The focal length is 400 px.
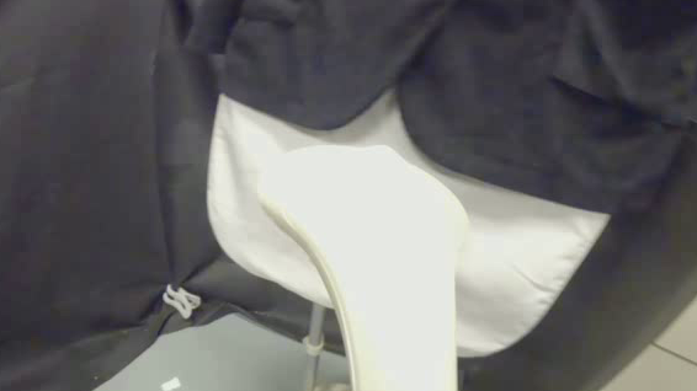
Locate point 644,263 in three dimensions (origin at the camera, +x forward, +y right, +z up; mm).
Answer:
(209, 191, -39)

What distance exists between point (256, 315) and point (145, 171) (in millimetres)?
693

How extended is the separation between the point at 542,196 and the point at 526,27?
4.63 inches

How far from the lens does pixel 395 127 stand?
24.6 centimetres

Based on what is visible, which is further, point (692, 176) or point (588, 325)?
point (588, 325)

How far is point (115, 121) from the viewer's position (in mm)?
846

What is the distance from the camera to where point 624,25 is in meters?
0.17

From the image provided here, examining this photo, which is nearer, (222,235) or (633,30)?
(633,30)

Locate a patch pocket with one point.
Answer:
[645, 11]

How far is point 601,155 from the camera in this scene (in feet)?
0.66

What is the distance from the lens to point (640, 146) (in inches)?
7.37

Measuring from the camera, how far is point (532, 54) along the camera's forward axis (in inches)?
7.87

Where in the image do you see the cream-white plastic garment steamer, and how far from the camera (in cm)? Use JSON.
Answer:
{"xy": [393, 331], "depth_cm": 12.0}

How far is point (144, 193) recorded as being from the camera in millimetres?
1011

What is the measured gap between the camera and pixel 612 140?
0.19m

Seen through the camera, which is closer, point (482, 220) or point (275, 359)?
point (482, 220)

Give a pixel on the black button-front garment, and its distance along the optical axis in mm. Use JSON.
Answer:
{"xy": [480, 11], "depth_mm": 203}

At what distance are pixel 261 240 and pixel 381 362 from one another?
0.21 metres

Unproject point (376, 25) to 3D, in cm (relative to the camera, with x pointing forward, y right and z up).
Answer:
(22.3, 1.1, 12.0)

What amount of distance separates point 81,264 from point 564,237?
1157 millimetres
